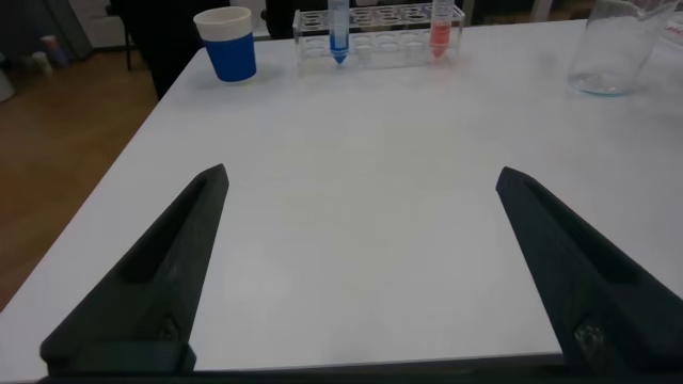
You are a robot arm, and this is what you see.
Has the point at 391,173 got more than 9.5 inches of space between it and the camera? Yes or no?
Yes
How do the point at 381,24 and the point at 337,356 compare, which is closer to the camera?
The point at 337,356
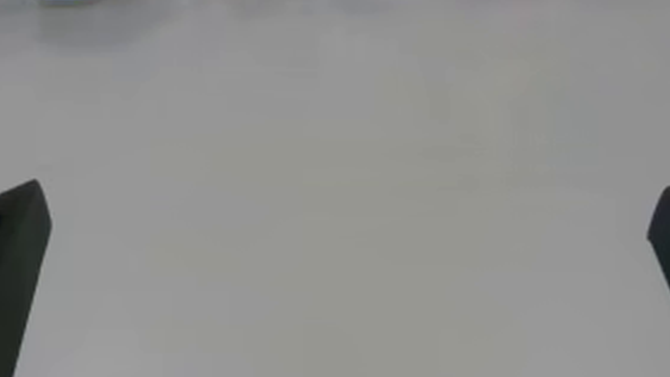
Has the point at 609,218 got more than 6.9 inches of space between it and the camera? Yes or no?
Yes
How do the point at 387,244 and the point at 633,44 compare, which is closer to the camera?
The point at 387,244
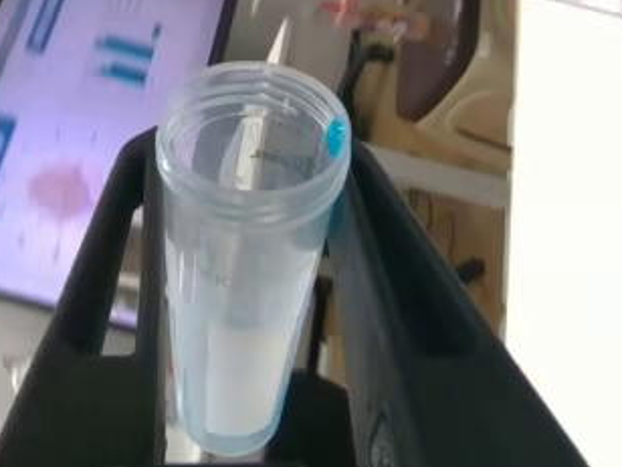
Has the point at 497,265 got more than 30 inches of space between it and the camera? Yes or no?
Yes
How do the point at 21,23 and the point at 616,340 compare, which is closer to the camera?
The point at 616,340
